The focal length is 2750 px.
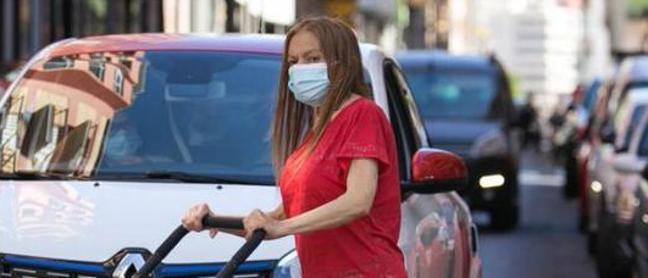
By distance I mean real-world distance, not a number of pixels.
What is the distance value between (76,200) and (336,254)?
225 cm

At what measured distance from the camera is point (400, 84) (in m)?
10.5

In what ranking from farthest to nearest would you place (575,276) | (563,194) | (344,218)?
(563,194) > (575,276) > (344,218)

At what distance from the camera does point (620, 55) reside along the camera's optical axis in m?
72.4

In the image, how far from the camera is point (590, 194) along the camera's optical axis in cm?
2688

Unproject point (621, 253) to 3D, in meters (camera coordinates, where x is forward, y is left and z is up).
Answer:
(20.66, -2.23, -0.86)

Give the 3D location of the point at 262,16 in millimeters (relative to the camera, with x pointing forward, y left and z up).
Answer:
(29079, 645, 1296)

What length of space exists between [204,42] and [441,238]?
118 cm

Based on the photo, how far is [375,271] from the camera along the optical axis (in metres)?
7.04

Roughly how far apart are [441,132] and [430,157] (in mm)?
19362

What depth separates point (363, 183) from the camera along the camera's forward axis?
22.6 ft

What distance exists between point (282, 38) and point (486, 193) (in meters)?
19.1

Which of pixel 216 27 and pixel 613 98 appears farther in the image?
pixel 216 27

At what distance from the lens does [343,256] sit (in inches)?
276

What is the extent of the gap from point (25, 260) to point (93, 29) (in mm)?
39925

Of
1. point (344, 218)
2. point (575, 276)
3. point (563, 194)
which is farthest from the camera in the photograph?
point (563, 194)

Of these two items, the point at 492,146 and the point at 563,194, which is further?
the point at 563,194

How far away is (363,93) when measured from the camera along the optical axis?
7.05m

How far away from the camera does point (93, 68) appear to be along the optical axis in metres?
10.1

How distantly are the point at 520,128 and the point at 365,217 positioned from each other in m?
23.7

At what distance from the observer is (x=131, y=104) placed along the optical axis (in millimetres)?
9857

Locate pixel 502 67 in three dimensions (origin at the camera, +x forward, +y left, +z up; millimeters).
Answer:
(31558, -2038, 817)

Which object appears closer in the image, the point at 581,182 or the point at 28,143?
the point at 28,143
